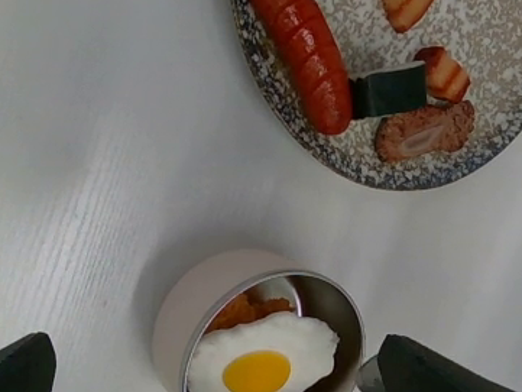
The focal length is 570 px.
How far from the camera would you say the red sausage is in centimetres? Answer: 29.7 centimeters
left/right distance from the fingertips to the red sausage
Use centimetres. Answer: right: 3.9 centimeters
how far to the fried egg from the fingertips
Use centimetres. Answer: 17.8 centimeters
